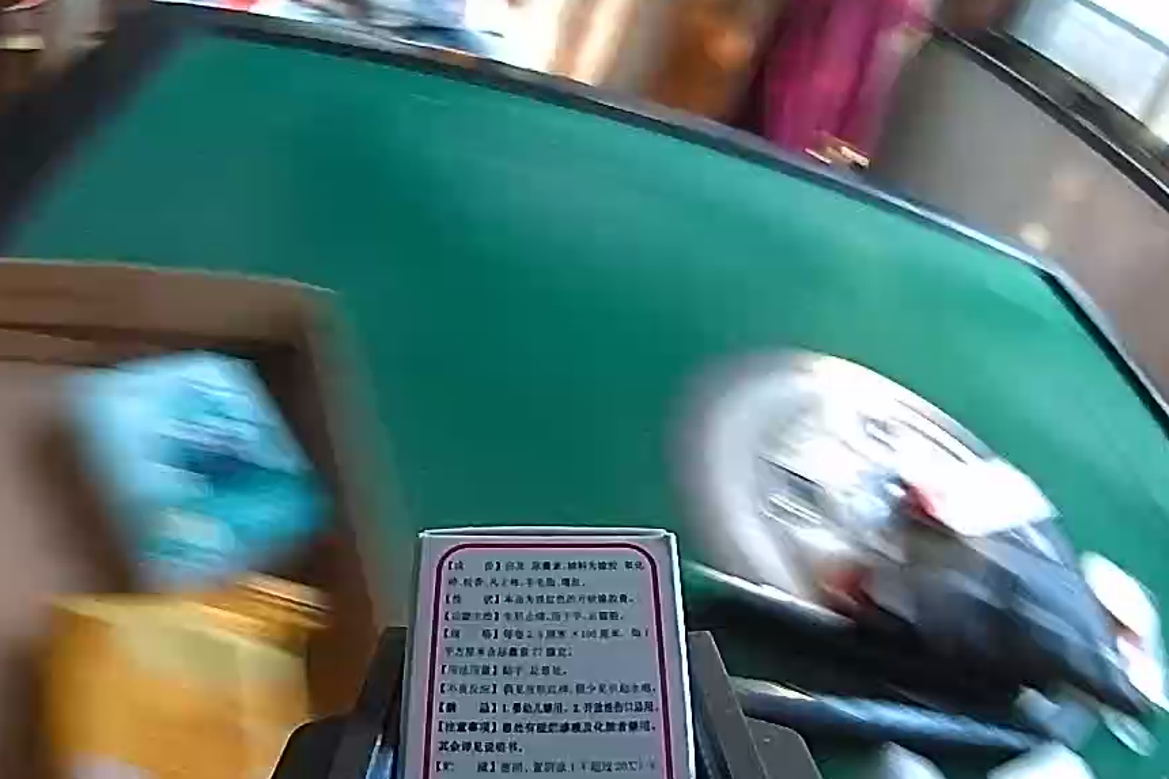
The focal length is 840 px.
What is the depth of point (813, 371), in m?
0.41
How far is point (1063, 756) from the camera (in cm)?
23.8
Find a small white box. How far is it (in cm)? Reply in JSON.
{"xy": [548, 733], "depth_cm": 9.0}
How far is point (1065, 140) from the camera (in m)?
1.48
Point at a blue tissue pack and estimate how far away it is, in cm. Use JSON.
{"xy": [208, 487], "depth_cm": 21.0}
